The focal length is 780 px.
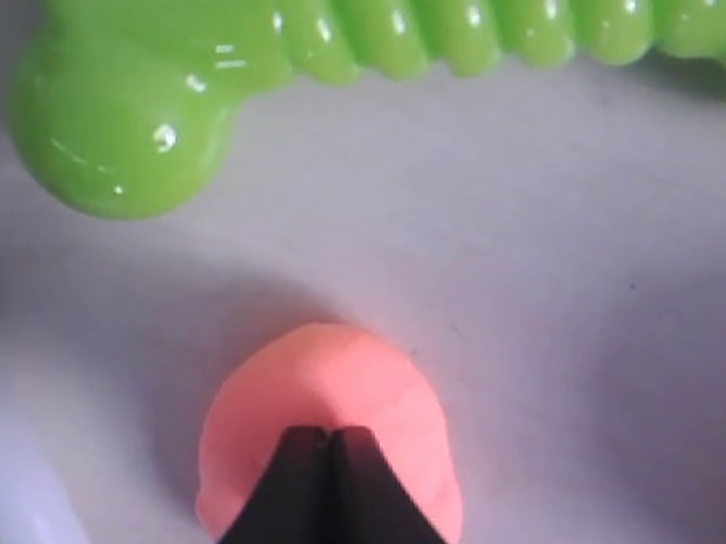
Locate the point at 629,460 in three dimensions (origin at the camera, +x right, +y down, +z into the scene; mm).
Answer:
(47, 33, 144)

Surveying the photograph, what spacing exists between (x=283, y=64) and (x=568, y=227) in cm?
5.6

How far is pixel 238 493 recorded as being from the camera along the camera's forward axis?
0.399ft

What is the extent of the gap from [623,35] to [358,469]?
67 millimetres

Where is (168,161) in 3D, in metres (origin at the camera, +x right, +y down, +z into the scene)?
(-0.027, -0.015, 0.108)

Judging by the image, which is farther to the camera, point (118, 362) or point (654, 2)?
point (118, 362)

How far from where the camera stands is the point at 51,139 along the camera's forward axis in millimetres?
106

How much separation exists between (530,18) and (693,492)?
0.299 ft

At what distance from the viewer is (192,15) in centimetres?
10.1

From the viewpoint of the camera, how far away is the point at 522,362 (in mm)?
139

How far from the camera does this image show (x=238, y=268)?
134mm

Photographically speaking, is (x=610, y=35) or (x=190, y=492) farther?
(x=190, y=492)

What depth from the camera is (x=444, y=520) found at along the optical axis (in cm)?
13.0

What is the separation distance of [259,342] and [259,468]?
2.5 cm

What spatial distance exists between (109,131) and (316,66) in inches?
1.16

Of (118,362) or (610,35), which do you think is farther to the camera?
(118,362)

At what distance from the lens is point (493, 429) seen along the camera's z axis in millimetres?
142

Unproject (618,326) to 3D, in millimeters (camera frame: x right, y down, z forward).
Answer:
(43, 9, 137)

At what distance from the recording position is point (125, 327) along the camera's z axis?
13.7 cm

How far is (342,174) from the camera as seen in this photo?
13.1cm

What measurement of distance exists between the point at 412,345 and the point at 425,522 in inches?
2.02
